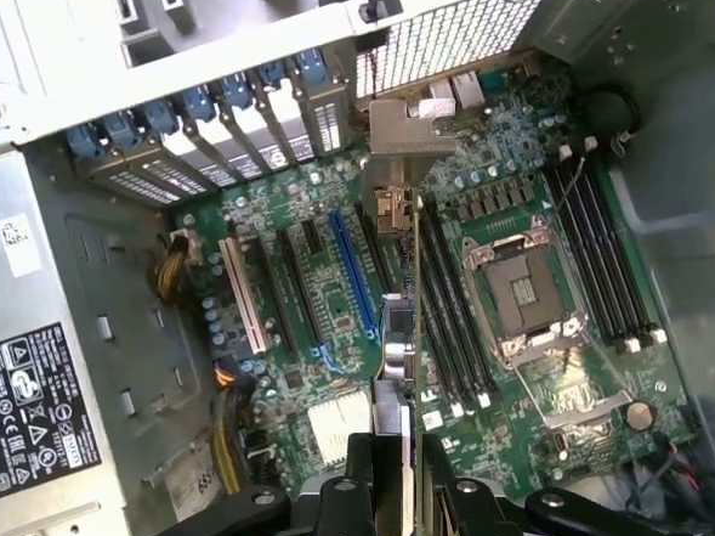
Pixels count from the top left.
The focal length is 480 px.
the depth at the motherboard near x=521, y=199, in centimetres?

35.7 cm

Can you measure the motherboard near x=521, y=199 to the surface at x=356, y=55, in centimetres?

16.9 cm

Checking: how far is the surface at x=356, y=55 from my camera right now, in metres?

0.264 m

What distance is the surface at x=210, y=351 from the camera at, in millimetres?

353 mm

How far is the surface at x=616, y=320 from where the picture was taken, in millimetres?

350 mm

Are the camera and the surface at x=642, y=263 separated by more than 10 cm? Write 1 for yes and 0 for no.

1

